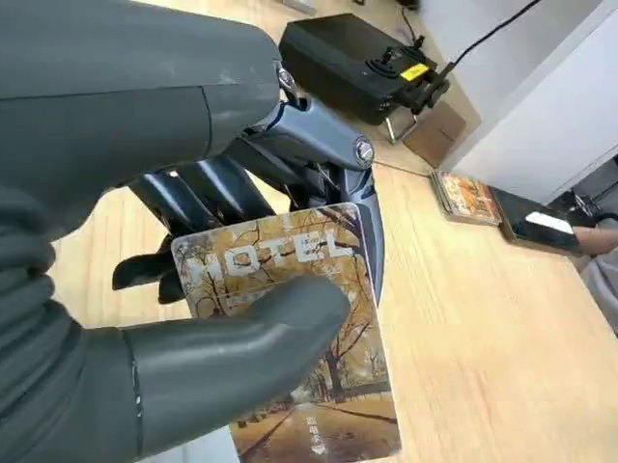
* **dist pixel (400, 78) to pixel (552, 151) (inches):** 8
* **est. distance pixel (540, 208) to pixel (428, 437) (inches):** 15
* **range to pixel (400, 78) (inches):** 16
